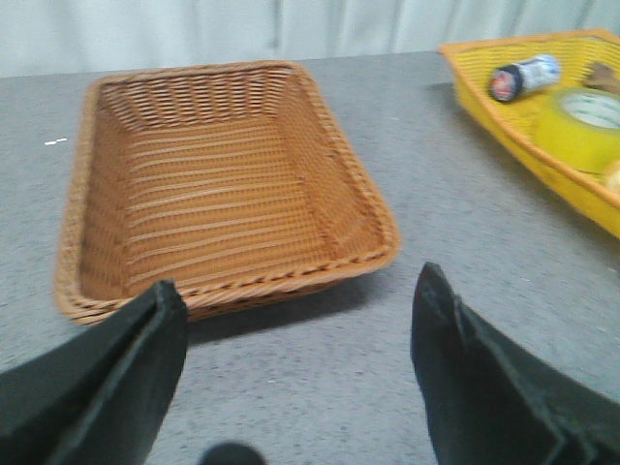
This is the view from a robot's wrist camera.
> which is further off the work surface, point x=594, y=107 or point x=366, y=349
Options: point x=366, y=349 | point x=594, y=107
point x=594, y=107
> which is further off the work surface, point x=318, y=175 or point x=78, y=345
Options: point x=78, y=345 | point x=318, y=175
point x=78, y=345
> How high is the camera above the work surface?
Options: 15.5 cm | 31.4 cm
31.4 cm
